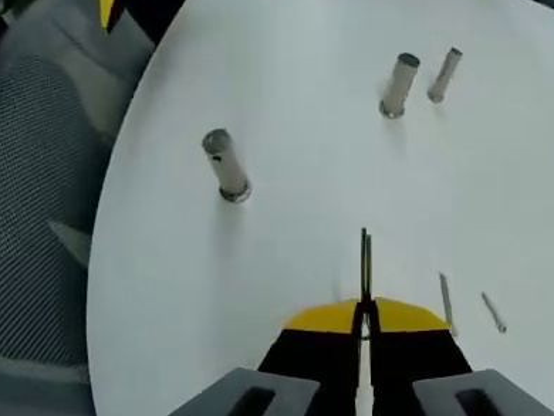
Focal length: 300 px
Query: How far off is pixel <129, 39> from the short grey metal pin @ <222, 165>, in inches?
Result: roughly 10.3in
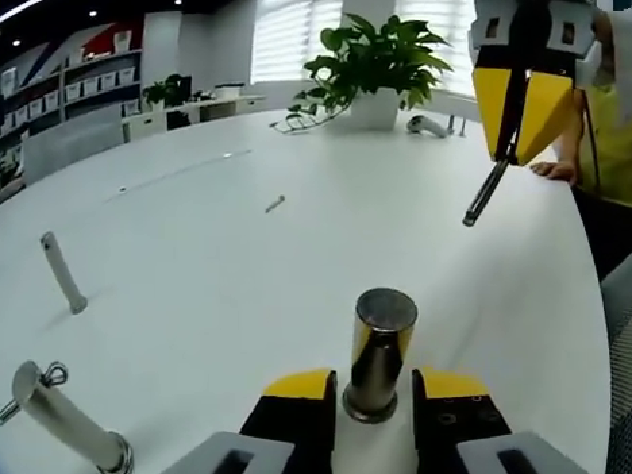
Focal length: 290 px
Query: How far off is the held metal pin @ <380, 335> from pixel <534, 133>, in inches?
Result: roughly 3.9in
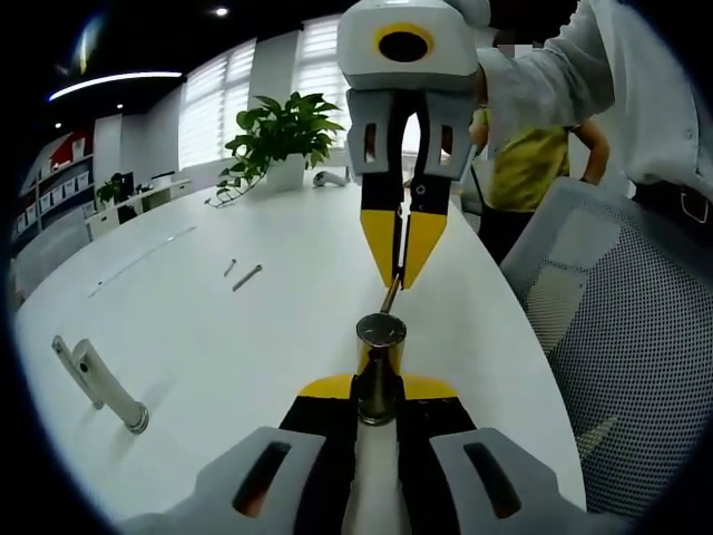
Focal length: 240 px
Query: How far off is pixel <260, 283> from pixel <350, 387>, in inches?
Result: roughly 7.0in
